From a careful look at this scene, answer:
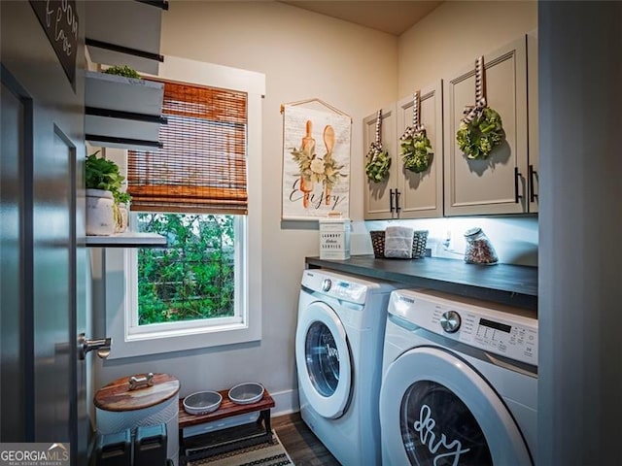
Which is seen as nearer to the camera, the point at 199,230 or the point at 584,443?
the point at 584,443

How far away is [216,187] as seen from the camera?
208cm

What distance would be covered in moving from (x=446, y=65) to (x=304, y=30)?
998 mm

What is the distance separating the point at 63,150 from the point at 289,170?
166 centimetres

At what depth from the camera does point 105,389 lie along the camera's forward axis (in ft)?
5.44

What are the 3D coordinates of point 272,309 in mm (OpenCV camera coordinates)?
(-259, 514, 2273)

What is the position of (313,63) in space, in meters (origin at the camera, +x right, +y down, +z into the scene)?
(0.02, -1.20, 2.38)

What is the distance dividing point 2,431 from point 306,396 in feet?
5.76

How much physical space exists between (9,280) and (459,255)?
7.10ft

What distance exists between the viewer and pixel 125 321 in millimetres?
1908

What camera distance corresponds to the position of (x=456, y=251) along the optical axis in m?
2.16

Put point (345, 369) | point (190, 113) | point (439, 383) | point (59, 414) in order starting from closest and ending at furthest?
point (59, 414) → point (439, 383) → point (345, 369) → point (190, 113)

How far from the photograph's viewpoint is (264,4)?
222 centimetres

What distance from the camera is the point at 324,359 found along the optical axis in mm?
1881

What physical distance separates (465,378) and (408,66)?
237cm

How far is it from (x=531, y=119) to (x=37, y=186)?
1678mm

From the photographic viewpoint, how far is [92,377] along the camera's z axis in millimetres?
1781

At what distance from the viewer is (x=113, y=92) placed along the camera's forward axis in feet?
3.82

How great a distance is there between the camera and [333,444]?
1725 millimetres

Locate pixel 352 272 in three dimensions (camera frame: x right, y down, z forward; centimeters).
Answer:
(22, 21, 180)

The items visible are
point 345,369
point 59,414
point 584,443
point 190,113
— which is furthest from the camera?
point 190,113

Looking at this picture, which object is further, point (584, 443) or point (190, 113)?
point (190, 113)

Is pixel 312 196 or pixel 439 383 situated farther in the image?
pixel 312 196
